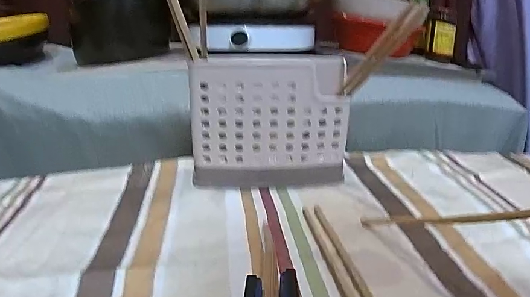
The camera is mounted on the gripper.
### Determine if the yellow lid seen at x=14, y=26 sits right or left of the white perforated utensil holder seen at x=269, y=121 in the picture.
Left.

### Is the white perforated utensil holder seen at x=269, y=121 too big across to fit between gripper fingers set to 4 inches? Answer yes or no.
Yes.

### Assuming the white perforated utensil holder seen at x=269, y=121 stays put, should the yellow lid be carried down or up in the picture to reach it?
Down.

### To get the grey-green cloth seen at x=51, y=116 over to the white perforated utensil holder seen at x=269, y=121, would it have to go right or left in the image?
Right.

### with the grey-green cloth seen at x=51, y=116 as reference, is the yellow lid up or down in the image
Up.

